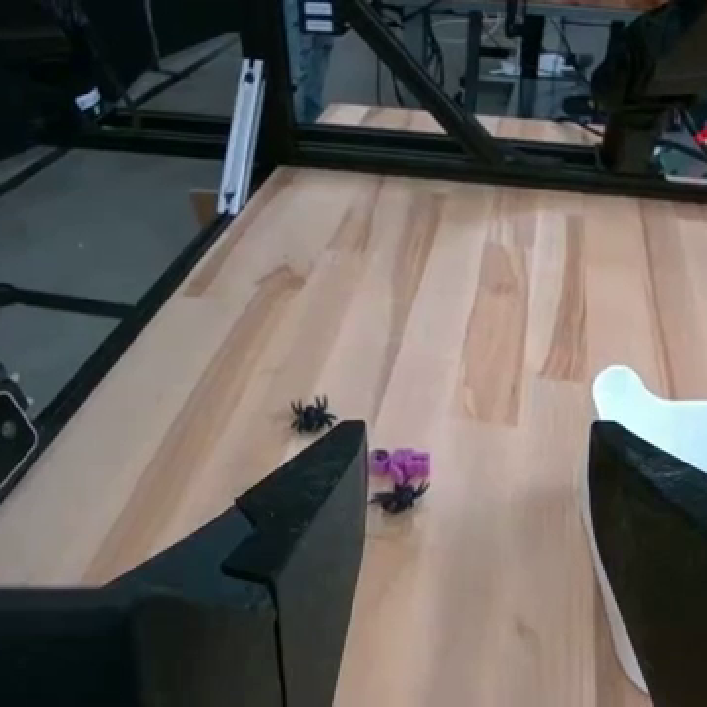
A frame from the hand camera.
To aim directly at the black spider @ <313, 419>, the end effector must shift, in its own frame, down.
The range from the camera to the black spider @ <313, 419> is 394 mm.
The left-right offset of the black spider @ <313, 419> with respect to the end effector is 83 mm left.
